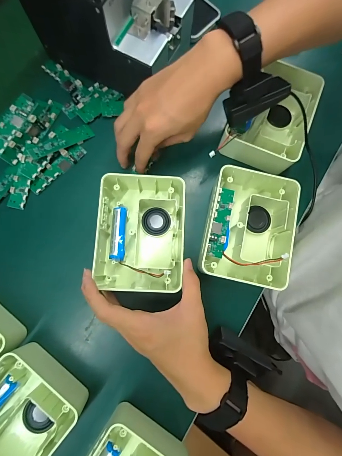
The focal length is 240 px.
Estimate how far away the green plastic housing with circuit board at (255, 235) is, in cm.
31.2
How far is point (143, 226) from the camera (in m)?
0.286
